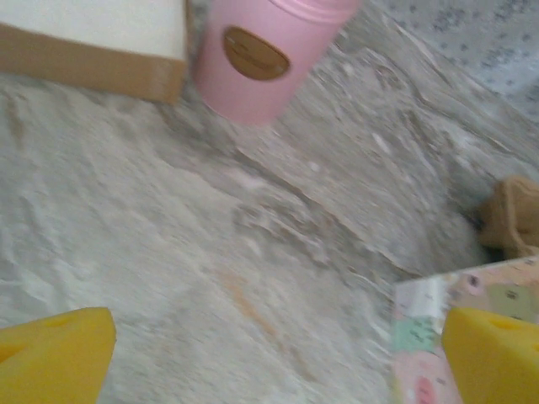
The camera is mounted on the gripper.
<question>Approach-axis distance from fingertips to the bag at pixel column 509, row 215, please.</question>
<answer>27.0 cm</answer>
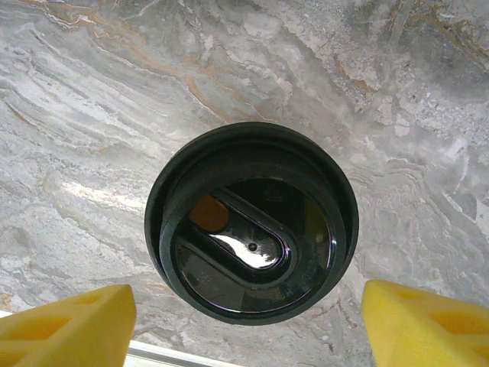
<question>Approach-axis distance from fingertips to the lid at pixel column 251, row 222, please.</question>
<answer>2.5 cm</answer>
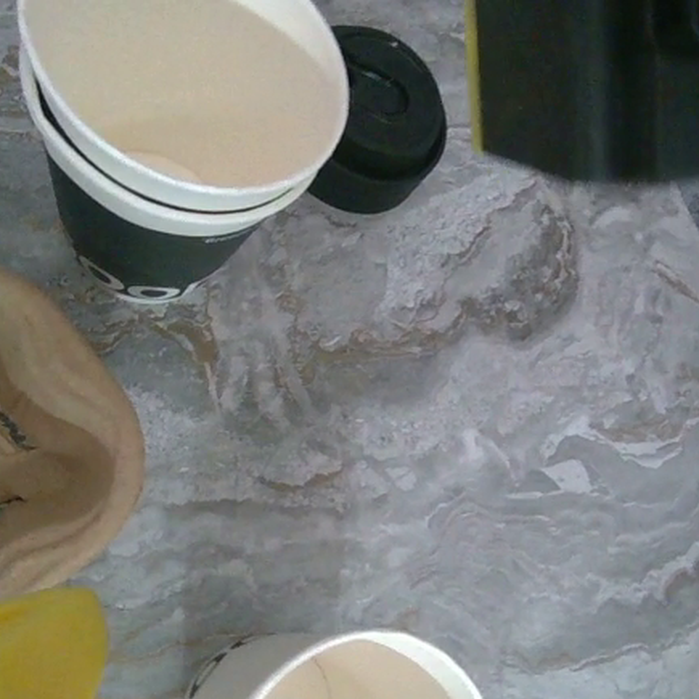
<question>Approach-axis distance from fingertips to the dark-banded paper cup at pixel column 143, row 241, please.</question>
<answer>12.8 cm</answer>
